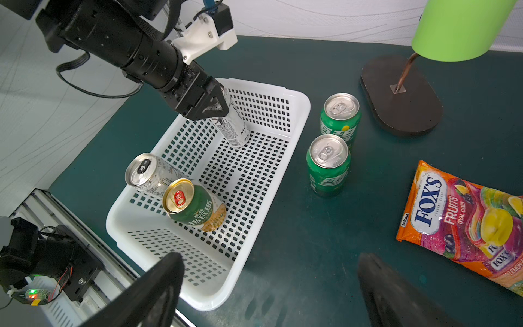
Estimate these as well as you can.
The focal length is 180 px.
Input: If you number the objects in this photo along a horizontal line so that the silver-white printed can located at (x=149, y=173) gets a smaller number than the green can located at (x=327, y=152), do you start counting from the left or right? Answer in JSON.
Output: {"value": "left"}
Input: Scanning the image from left to right, is the silver-white printed can located at (x=149, y=173) passed before the green can located at (x=327, y=152)? Answer in JSON.
Output: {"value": "yes"}
